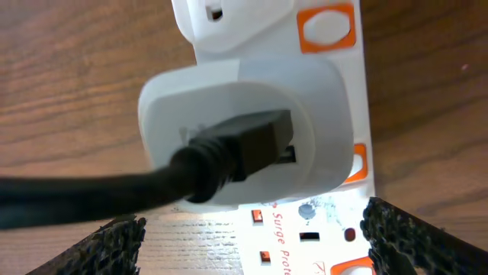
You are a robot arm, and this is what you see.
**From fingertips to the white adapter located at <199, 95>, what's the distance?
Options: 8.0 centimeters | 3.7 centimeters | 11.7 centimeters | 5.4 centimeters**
5.4 centimeters

